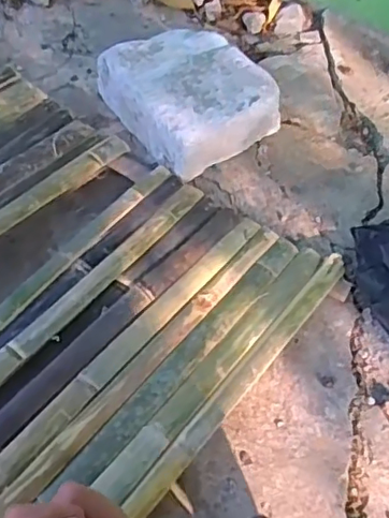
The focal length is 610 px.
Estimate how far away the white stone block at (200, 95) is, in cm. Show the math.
Edges: (127, 129), (249, 58)
True span: about 21.0 cm
Span in pixels = sqrt((249 - 127)^2 + (129 - 58)^2) = 141 px
Depth = focal length * true span / span in pixels = 610 * 21.0 / 141 = 90.9 cm
